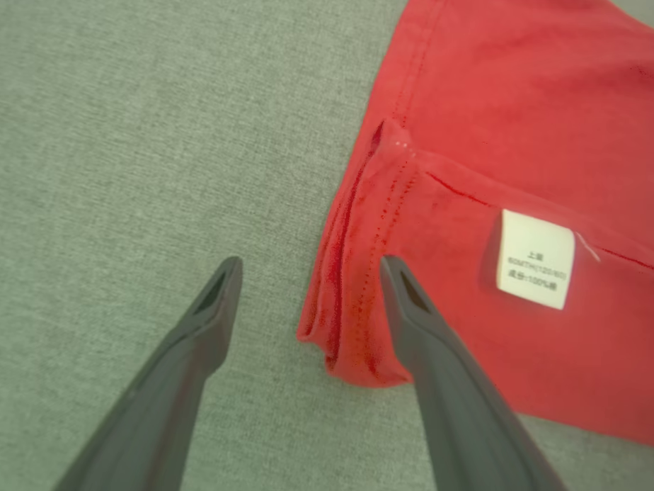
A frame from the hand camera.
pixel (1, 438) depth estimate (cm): 10
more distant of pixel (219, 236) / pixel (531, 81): pixel (531, 81)
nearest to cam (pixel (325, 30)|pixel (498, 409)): pixel (498, 409)
